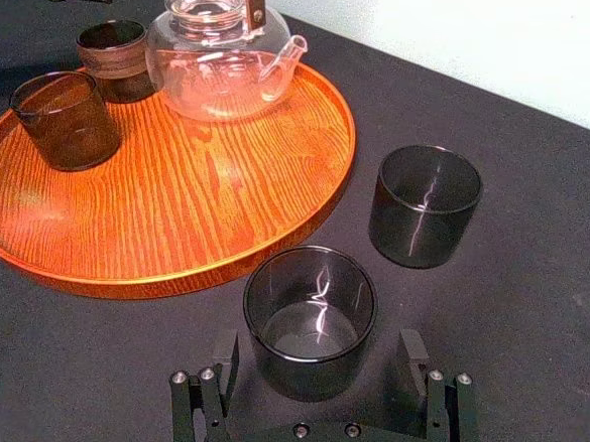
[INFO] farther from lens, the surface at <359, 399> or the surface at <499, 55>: surface at <499, 55>
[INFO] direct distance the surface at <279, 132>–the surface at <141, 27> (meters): 0.183
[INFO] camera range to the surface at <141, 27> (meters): 0.402
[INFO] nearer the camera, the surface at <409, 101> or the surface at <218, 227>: surface at <218, 227>
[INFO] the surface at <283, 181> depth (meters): 0.326
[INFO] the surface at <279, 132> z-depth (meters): 0.371
